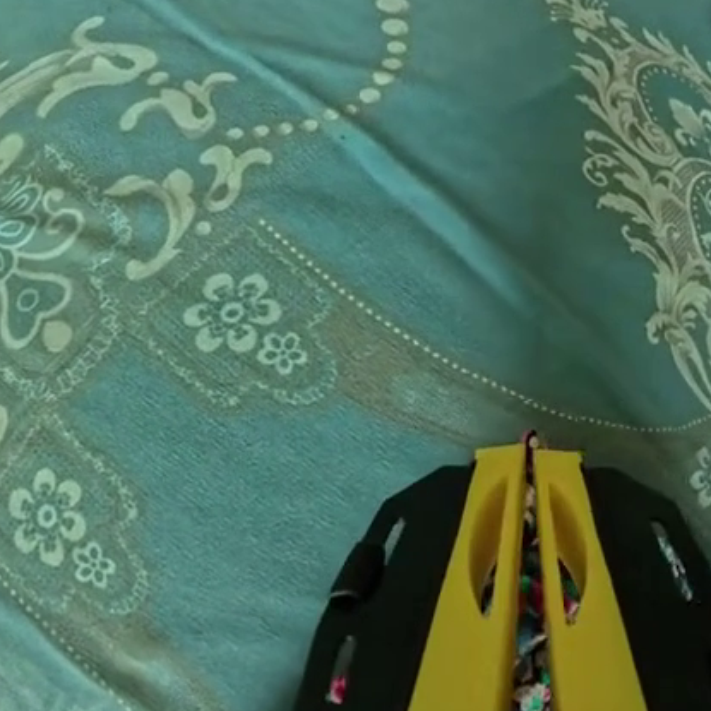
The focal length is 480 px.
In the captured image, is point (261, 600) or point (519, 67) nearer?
point (261, 600)

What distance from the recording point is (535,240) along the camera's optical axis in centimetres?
25.6

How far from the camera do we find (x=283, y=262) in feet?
0.771

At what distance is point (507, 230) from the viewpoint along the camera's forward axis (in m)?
0.255

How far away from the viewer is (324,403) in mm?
220

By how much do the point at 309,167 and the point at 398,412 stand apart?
13.3 centimetres

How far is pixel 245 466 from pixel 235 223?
11.3 cm

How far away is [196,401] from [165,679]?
123 mm

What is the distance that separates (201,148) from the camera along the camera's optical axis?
0.246 metres

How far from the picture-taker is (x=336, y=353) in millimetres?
227

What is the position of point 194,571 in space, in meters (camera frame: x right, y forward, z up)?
(-0.075, 0.196, -0.087)

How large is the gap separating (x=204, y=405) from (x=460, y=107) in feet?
0.702

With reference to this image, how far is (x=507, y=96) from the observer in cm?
28.0

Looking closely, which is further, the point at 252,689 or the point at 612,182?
the point at 612,182

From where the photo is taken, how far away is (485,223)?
9.99 inches

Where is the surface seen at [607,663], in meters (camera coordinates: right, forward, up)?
(0.036, 0.055, -0.046)

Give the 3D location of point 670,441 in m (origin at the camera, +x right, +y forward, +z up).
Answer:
(0.183, 0.237, -0.045)

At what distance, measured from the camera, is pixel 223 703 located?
18.1 centimetres

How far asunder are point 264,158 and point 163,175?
0.169ft

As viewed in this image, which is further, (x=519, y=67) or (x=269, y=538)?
(x=519, y=67)

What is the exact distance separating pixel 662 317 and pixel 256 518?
0.255m
